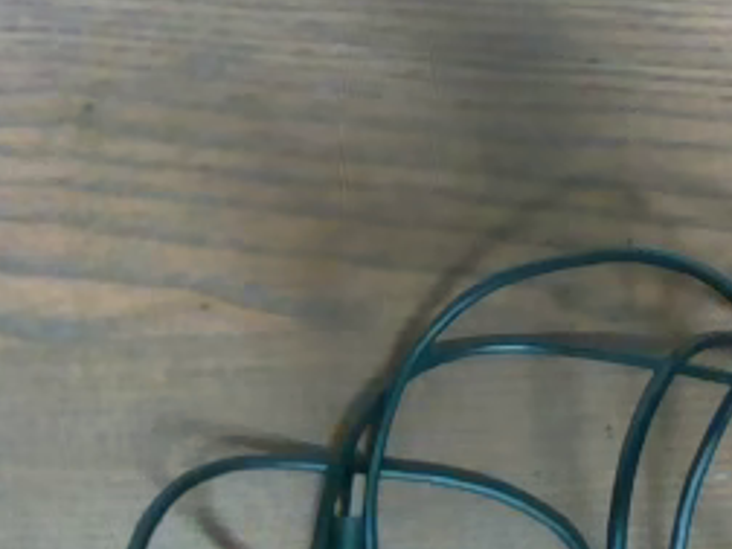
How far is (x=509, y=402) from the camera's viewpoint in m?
0.29

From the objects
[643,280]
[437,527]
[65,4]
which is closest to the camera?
[437,527]

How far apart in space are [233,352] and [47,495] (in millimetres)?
65

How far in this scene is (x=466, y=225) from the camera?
308 mm

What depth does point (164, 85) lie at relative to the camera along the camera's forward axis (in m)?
0.32

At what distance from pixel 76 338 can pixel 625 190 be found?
0.587 feet

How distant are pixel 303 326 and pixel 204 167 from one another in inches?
2.40

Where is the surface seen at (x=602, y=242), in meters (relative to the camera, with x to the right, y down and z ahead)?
(0.078, -0.011, 0.306)

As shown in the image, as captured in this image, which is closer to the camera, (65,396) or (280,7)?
(65,396)

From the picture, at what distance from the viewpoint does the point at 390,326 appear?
298 mm

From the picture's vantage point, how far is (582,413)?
28.9 centimetres

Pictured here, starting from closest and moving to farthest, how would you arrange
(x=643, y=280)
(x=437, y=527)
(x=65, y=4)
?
(x=437, y=527), (x=643, y=280), (x=65, y=4)

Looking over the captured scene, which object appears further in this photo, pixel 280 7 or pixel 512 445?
pixel 280 7

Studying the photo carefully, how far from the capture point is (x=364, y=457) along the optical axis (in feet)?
0.94

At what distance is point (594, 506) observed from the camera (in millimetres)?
280

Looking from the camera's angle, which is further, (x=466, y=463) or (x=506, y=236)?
(x=506, y=236)

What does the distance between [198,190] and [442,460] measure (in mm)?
114

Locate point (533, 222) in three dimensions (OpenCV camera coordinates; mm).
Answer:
(55, -17, 308)

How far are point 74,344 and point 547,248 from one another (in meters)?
0.15

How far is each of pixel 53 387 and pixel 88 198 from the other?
59mm

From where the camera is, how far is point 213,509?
0.926 ft

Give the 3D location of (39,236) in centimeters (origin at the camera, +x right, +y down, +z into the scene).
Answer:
(-9.7, -1.1, 30.8)

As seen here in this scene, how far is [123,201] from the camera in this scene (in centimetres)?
31.1
